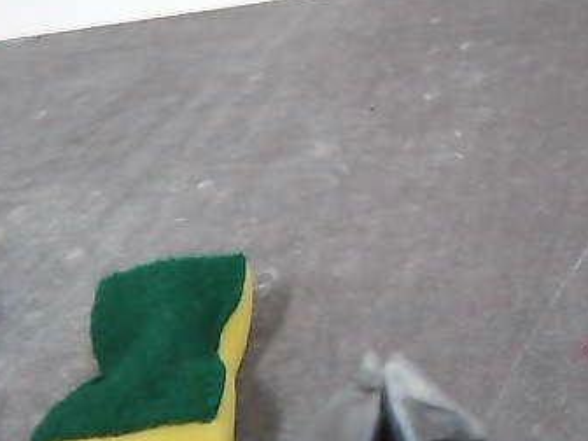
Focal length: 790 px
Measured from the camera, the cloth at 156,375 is 299mm away.
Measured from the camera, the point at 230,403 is 303mm away.
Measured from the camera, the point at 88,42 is 826mm away.
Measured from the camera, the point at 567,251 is 340mm away.
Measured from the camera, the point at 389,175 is 440mm away.
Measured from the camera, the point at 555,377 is 282mm away.
